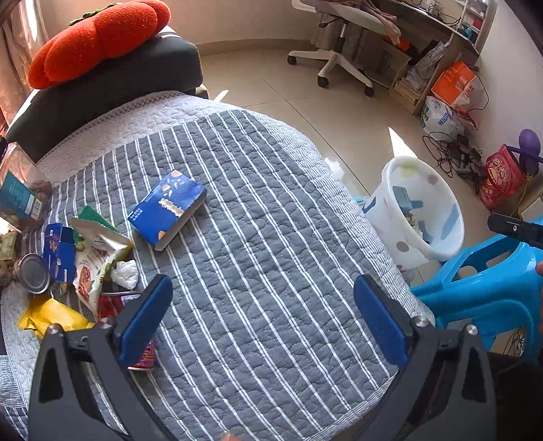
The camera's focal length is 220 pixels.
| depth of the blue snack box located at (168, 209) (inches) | 9.0 |
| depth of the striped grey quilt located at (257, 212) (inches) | 10.6 |
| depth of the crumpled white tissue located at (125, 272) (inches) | 7.8 |
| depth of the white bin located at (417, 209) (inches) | 14.9 |
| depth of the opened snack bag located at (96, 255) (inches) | 7.2 |
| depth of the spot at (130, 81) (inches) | 12.1 |
